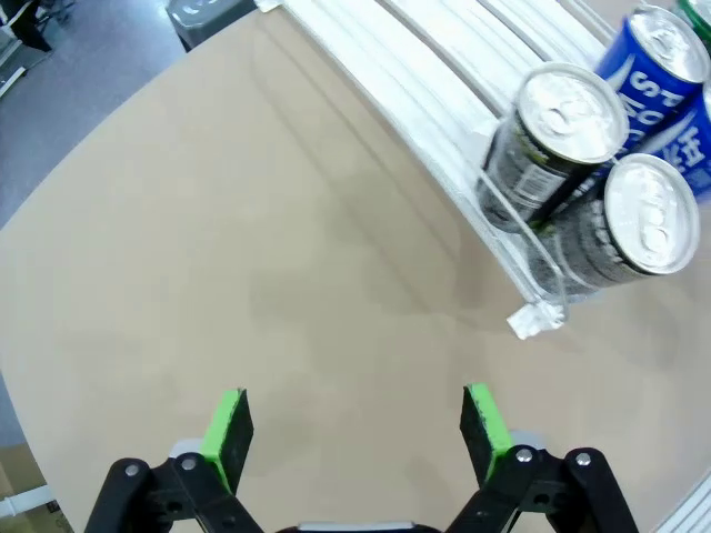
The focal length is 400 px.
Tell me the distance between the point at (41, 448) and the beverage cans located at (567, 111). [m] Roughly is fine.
Around 0.48 m.
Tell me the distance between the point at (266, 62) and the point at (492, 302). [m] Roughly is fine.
Around 0.27 m.
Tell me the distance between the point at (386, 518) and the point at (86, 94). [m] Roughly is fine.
Around 2.00 m.
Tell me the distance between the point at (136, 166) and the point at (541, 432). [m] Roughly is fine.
Around 0.38 m.
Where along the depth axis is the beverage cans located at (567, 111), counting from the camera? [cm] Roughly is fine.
Around 14 cm.
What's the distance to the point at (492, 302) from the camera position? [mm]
Around 258 mm.
